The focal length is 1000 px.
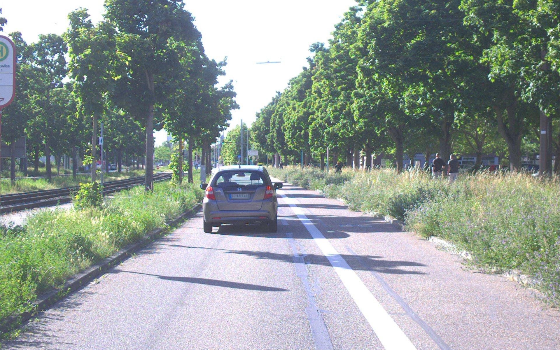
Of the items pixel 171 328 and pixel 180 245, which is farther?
pixel 180 245

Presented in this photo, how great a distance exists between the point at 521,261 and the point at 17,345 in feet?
22.3

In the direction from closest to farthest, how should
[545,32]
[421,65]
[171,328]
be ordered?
[171,328] → [545,32] → [421,65]

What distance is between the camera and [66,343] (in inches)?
335

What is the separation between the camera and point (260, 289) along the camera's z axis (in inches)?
481

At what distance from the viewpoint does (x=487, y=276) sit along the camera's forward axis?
44.7ft

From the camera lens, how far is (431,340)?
8729mm

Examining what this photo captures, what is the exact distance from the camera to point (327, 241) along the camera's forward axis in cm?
1983

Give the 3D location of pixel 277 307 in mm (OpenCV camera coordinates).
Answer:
(-6, 1438, 10618)

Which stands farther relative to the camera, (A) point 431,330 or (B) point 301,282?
(B) point 301,282

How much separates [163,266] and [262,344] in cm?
662

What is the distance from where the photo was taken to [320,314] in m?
10.2

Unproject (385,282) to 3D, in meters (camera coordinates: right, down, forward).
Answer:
(1.39, 1.43, 12.99)

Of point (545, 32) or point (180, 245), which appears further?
point (545, 32)

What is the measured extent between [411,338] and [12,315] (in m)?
3.51

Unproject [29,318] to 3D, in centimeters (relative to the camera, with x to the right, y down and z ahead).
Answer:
(-221, 130, 888)

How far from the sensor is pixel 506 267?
13349 mm

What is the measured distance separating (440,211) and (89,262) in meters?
7.71

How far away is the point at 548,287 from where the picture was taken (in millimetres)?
10440

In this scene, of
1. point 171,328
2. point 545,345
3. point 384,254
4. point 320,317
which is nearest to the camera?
point 545,345

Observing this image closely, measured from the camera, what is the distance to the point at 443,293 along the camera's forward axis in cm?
1176

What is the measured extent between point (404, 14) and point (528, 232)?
96.6 feet

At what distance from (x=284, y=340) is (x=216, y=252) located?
28.7 ft
